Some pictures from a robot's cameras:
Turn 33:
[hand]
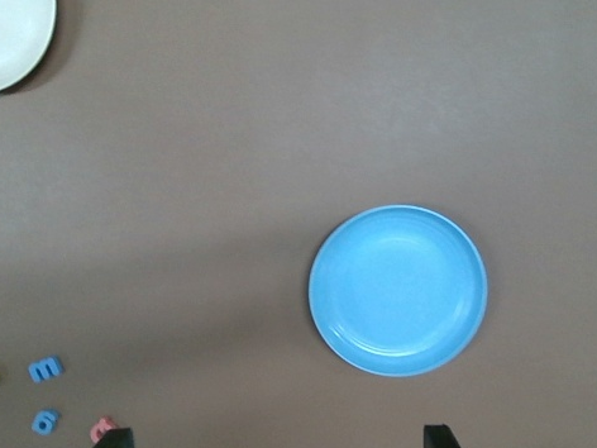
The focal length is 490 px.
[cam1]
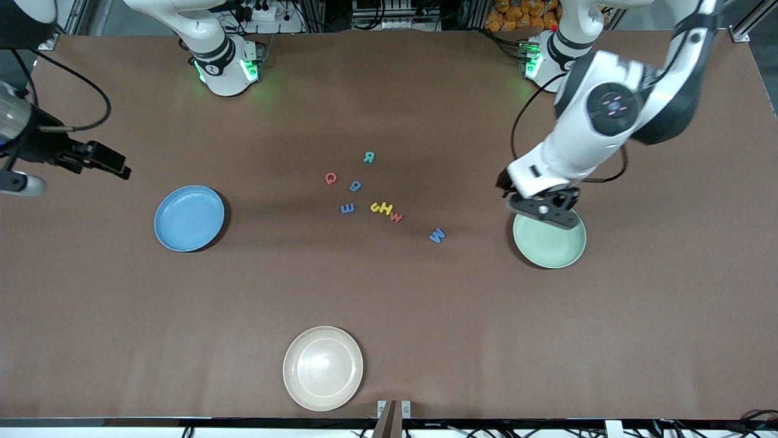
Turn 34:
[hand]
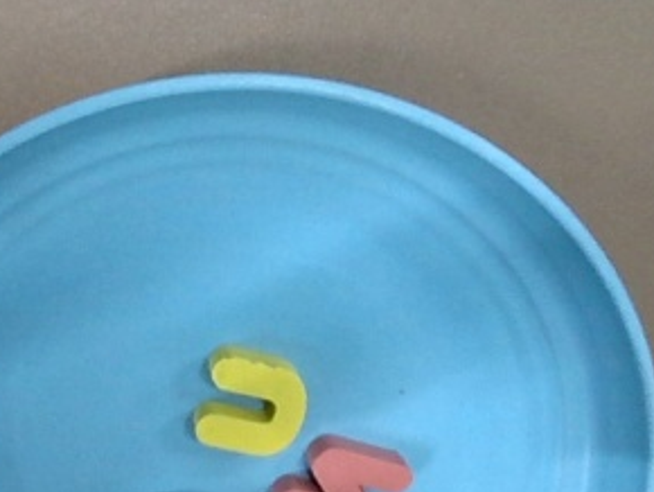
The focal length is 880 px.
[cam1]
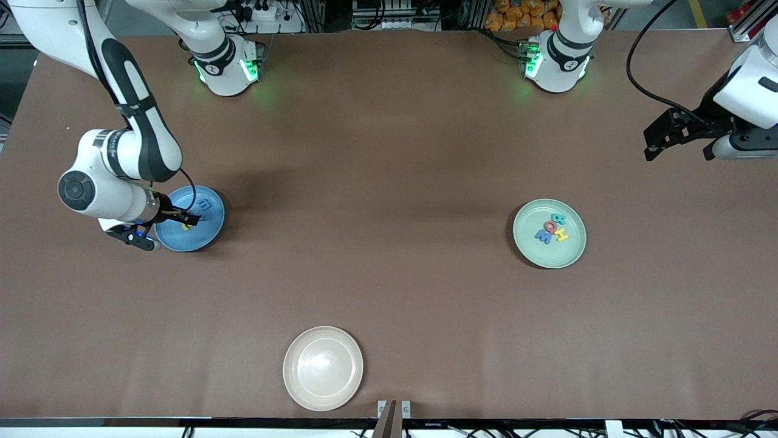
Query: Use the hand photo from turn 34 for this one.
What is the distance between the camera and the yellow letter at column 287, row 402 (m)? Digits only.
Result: 0.203
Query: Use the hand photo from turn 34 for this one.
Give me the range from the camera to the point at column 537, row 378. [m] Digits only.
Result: 0.216
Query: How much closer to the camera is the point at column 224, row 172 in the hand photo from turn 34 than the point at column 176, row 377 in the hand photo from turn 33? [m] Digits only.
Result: 0.407
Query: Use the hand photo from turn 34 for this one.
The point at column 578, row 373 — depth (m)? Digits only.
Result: 0.213
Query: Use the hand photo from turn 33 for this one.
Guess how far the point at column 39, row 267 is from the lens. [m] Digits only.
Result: 0.593
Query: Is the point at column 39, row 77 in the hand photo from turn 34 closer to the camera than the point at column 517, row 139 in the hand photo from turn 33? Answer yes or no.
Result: Yes
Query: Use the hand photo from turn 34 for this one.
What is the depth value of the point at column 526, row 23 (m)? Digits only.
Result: 0.202
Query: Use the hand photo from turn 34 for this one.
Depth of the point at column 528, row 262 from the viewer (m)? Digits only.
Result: 0.203
